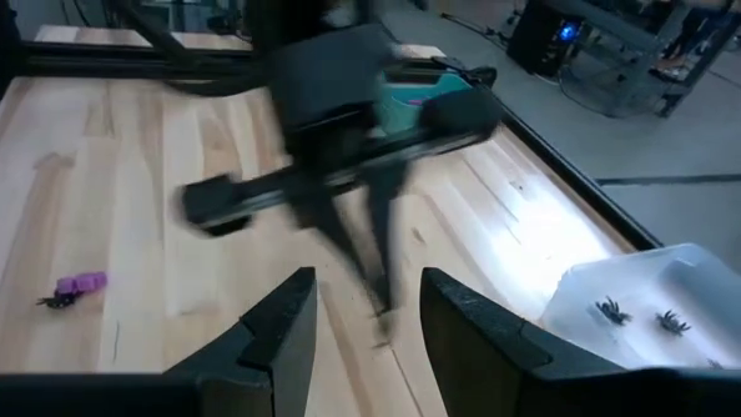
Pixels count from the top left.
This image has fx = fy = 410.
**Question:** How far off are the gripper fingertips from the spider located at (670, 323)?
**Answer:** 440 mm in a straight line.

